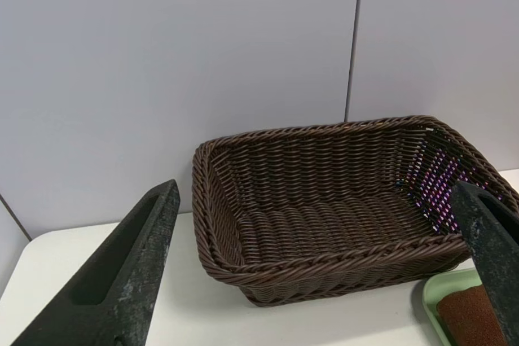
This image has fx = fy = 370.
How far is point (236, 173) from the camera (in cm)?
43.2
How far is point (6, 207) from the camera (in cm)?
43.3
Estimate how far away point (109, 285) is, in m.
0.080
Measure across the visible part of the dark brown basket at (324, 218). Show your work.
Real size ≈ 29.9 cm
Edges: (194, 228), (507, 182)
Apparent size = √((507 − 194)² + (228 − 182)²) = 316 px
